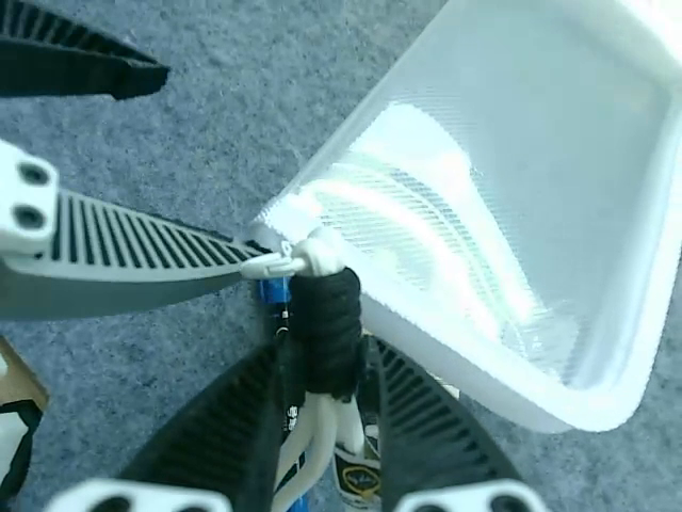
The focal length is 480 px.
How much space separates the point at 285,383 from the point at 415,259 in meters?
0.114

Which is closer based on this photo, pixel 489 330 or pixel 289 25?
pixel 489 330

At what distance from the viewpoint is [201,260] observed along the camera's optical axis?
0.392ft

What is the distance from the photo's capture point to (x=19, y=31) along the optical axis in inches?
4.81

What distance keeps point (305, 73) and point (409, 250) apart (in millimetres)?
106

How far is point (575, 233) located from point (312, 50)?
0.157 meters

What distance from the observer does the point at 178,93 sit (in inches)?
9.29

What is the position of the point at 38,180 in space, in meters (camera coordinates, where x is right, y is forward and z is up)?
(-0.063, 0.097, 0.015)

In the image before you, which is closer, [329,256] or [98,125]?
[329,256]

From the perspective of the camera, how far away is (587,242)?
0.737ft

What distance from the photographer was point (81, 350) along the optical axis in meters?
0.203

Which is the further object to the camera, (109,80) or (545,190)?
(545,190)

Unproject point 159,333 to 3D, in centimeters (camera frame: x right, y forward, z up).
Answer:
(-8.3, 20.7, -3.3)

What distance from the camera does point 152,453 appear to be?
8.2 centimetres

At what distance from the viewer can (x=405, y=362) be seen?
0.373 feet

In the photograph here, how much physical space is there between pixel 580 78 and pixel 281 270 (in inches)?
8.16

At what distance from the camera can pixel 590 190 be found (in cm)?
23.2

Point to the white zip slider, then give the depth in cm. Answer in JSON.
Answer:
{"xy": [279, 264], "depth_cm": 12.1}
